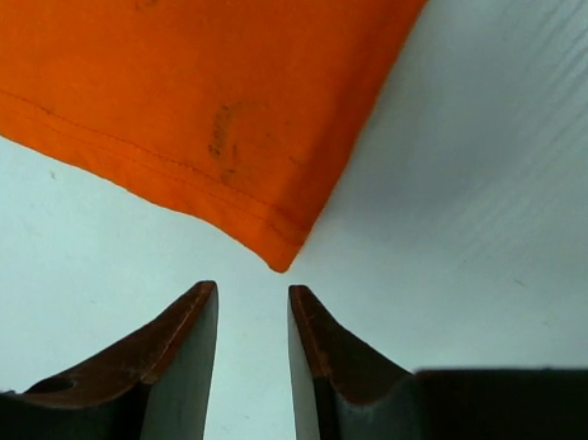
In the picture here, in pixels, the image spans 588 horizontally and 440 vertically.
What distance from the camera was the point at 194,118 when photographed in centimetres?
15.6

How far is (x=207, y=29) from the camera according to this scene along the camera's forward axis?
5.44 inches

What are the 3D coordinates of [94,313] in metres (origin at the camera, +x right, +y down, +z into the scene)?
(-0.103, 0.049, 0.251)

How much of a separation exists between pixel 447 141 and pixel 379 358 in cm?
7.3

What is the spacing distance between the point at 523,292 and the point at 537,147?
5.0cm

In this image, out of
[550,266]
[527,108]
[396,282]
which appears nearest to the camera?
[527,108]

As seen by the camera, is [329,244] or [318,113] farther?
[329,244]

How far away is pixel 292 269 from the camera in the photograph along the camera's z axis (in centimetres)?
18.6

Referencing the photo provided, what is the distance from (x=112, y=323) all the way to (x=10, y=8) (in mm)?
155

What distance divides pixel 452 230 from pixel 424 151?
0.028 m

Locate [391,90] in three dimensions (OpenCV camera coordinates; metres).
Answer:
(0.026, -0.035, 0.136)

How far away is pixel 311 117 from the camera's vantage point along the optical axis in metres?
0.145

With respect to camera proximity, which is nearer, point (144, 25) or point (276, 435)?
point (144, 25)

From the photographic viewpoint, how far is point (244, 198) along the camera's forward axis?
0.169 metres

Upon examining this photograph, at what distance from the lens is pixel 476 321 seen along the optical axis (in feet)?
0.561

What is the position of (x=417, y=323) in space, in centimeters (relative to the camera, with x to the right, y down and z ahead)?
(4.5, 3.8, 18.1)

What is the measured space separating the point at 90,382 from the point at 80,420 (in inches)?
1.23

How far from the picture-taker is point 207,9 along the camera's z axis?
5.31 inches

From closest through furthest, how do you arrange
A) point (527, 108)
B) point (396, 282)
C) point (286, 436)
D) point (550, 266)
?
point (527, 108) → point (550, 266) → point (396, 282) → point (286, 436)

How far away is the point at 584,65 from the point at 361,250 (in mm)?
82

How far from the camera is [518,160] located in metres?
0.135

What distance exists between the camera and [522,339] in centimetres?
16.9
